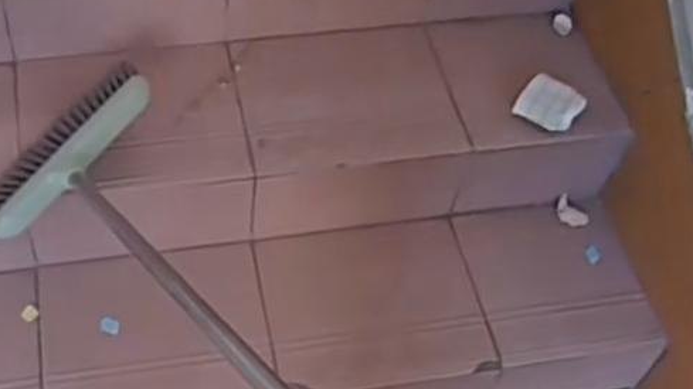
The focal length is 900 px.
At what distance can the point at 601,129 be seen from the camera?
130.7 centimetres

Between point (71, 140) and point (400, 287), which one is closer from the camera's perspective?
point (71, 140)

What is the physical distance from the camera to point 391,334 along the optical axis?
4.121ft

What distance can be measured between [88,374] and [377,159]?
1.593 feet

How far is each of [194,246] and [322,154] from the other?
215 millimetres

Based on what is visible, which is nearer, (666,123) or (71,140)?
(71,140)

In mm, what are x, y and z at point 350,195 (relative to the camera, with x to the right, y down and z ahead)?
(5, 2, 1254)

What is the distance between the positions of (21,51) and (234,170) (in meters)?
0.334

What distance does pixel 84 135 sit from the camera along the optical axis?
1.052m

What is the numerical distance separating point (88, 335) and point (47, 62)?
377 millimetres

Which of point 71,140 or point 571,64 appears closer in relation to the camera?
point 71,140

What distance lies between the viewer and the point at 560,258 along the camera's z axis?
1.332 metres

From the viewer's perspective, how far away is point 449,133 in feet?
4.106

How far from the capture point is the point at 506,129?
4.129ft

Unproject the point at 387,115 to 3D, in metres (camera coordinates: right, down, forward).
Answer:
(0.056, -0.110, 1.255)

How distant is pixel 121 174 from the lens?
3.835 feet

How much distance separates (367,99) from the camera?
1.263 m

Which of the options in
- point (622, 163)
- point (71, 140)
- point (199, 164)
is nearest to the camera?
point (71, 140)

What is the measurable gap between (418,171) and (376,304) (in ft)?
0.640

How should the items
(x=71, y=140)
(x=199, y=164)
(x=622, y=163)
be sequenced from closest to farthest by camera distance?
(x=71, y=140), (x=199, y=164), (x=622, y=163)

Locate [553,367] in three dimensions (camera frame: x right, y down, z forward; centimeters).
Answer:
(29.6, 24.9, 132.8)

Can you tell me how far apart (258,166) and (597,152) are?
492 millimetres

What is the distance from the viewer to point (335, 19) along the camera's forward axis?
1.301 meters
